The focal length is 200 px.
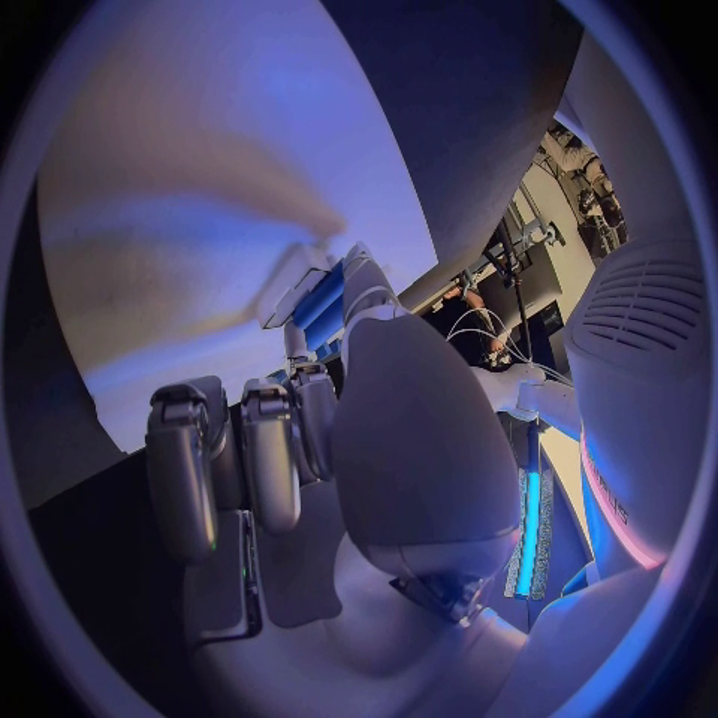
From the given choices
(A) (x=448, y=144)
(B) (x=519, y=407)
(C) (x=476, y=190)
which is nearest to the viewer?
(A) (x=448, y=144)

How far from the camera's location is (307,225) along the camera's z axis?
0.090 m

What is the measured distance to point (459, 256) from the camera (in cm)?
37.8

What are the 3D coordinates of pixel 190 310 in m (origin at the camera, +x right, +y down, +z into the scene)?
(-0.086, -0.020, 0.084)

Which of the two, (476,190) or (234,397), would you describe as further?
(234,397)

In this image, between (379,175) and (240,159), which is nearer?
(240,159)

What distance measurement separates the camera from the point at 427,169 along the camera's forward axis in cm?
9.6

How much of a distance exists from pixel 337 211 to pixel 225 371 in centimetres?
16.9

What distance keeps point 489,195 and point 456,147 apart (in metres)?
0.133

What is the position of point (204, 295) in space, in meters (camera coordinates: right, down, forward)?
(-0.076, -0.025, 0.083)

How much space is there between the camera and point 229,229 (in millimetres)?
64

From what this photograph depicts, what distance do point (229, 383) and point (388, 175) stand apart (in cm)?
24.2

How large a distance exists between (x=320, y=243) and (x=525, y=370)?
548 millimetres

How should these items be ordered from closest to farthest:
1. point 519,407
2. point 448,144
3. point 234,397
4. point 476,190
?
point 448,144, point 476,190, point 234,397, point 519,407

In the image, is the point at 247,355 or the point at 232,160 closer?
the point at 232,160

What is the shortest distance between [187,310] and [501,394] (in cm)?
54.5

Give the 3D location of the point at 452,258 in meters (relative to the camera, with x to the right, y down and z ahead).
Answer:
(0.194, -0.158, 0.350)

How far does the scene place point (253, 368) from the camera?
0.769 feet

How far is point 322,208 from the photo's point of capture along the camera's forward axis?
8.6 centimetres

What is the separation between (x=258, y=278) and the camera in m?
0.102

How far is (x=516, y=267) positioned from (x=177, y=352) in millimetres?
944

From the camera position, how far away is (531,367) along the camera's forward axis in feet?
1.297

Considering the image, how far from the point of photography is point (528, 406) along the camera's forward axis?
0.386m
